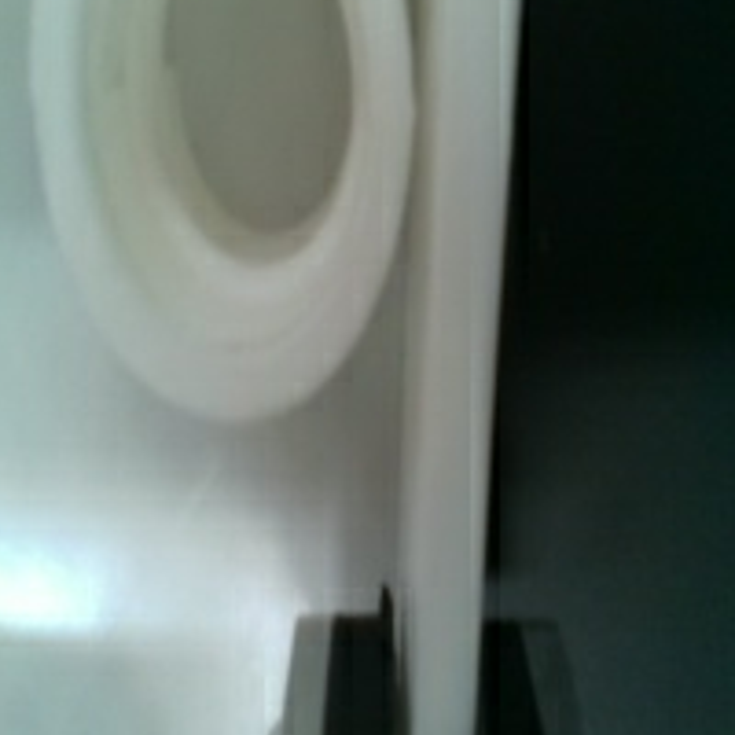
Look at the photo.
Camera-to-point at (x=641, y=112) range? 3.3 inches
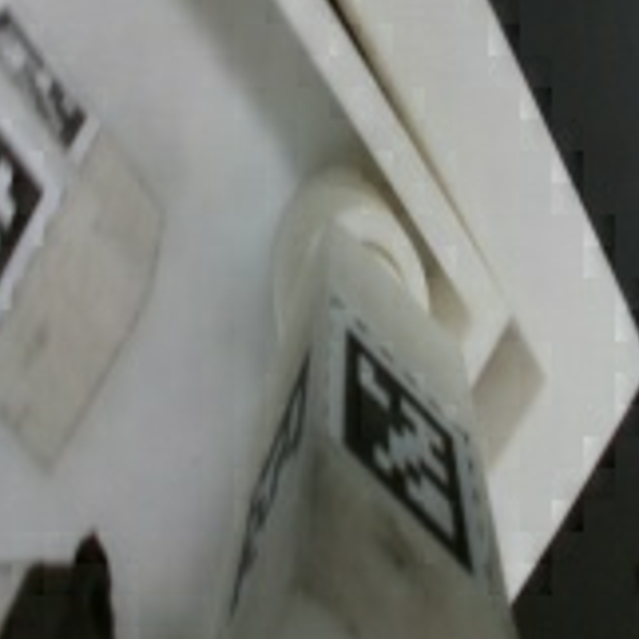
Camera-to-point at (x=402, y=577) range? 2.9 inches
